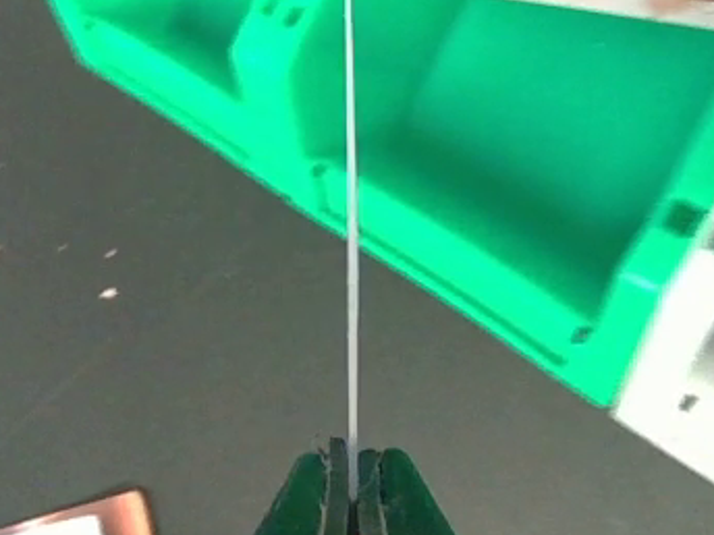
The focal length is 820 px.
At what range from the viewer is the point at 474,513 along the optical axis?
0.278 metres

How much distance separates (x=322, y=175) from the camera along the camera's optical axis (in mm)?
250

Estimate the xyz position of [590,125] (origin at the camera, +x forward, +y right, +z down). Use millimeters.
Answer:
(253, 73, -44)

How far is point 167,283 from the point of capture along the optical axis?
0.342m

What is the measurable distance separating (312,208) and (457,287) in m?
0.055

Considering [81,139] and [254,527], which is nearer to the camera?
[254,527]

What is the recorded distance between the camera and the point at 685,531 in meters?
0.247

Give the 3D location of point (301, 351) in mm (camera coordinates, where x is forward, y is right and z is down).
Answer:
(310, -21, 31)

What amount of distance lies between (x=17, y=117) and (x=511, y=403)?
27.3cm

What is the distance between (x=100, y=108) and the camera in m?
0.361

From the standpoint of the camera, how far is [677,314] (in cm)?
17.4

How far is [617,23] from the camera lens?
0.248 m

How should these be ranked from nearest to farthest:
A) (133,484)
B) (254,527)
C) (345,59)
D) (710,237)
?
(254,527) → (710,237) → (345,59) → (133,484)

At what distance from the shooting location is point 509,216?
0.873 ft

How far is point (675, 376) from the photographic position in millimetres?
192

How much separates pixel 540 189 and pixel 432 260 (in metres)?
0.047

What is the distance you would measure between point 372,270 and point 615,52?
0.361 feet

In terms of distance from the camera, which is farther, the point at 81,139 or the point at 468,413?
the point at 81,139

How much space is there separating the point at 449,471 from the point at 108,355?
0.536 feet

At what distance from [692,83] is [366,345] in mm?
139

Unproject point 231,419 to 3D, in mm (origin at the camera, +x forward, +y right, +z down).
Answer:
(326, -50, 60)

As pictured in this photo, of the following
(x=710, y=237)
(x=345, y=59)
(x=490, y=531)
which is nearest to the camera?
(x=710, y=237)
